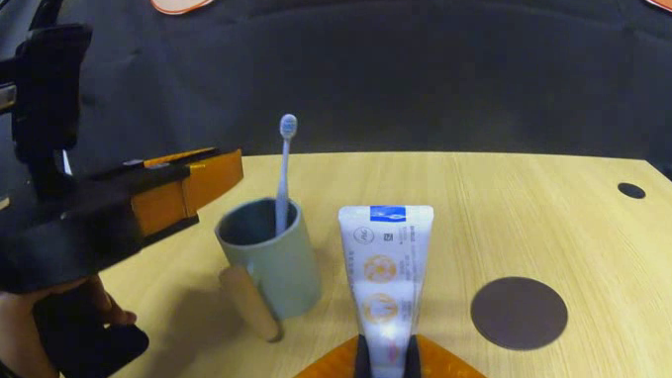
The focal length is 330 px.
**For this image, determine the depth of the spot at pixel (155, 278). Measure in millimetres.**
306 mm

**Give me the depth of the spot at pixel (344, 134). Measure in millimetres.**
563 mm

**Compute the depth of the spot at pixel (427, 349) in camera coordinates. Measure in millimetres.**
119 mm

